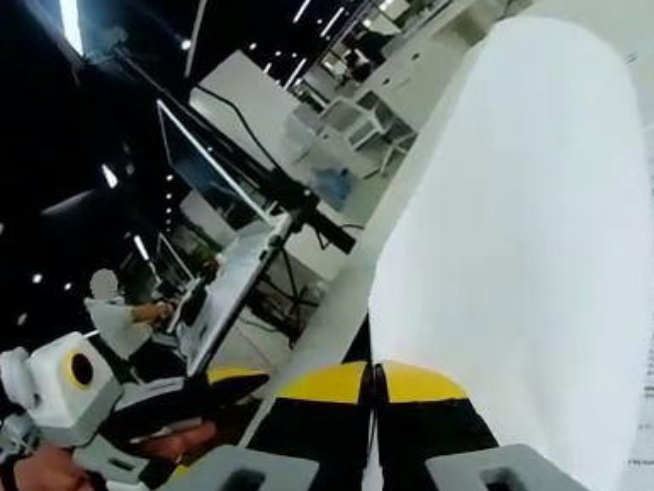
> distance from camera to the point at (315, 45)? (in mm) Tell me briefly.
The distance from the camera to the point at (315, 45) is 5034 mm.
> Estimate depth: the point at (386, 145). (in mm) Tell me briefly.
The depth of the point at (386, 145) is 3272 mm.
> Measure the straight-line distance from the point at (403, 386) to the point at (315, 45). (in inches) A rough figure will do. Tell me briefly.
The distance of the point at (403, 386) from the point at (315, 45) is about 231 in.
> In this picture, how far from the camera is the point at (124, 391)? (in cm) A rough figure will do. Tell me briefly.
Looking through the camera, the point at (124, 391) is about 25 cm away.
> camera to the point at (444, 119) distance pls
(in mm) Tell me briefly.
The camera sees the point at (444, 119) at a depth of 653 mm.
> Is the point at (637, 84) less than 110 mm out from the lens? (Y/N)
N
